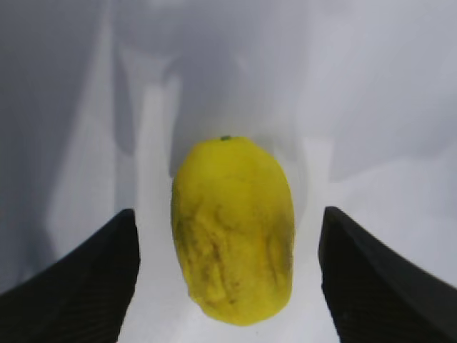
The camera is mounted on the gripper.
Is the width of the lemon above 8.3 cm? Return a boolean.
false

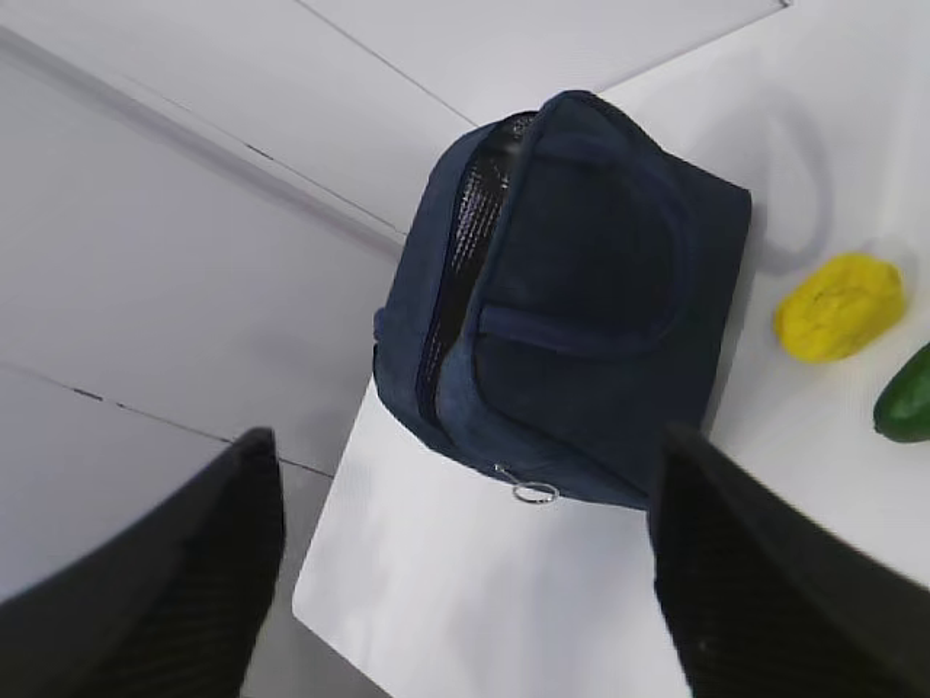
Is the width of the bag at x=550, y=323 above 30 cm? Return a boolean.
false

